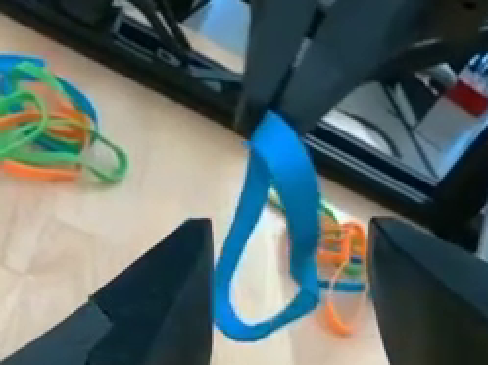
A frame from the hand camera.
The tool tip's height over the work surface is 15cm.
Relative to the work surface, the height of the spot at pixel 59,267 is 0cm.
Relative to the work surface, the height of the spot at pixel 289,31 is 17cm.
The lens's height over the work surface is 20cm.
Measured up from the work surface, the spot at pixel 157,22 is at 3cm.
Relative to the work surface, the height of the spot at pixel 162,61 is 2cm.
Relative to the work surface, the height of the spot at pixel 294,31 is 18cm.
